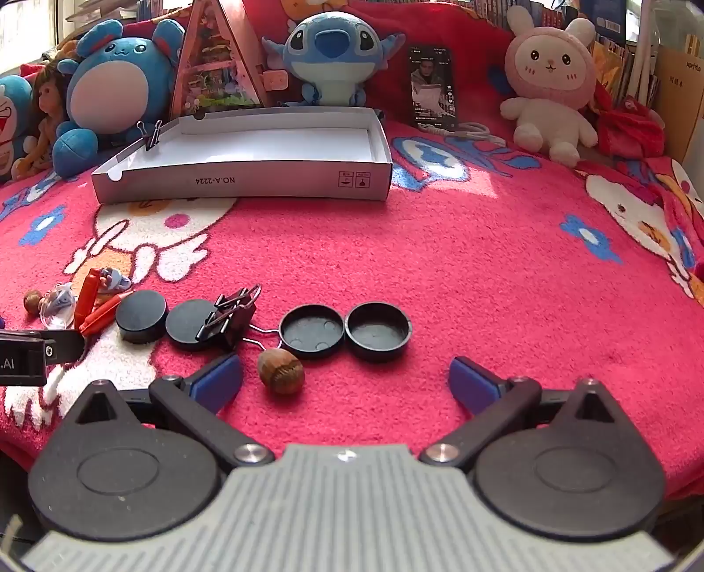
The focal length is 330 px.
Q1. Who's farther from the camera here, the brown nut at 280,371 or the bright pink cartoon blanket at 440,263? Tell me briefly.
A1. the bright pink cartoon blanket

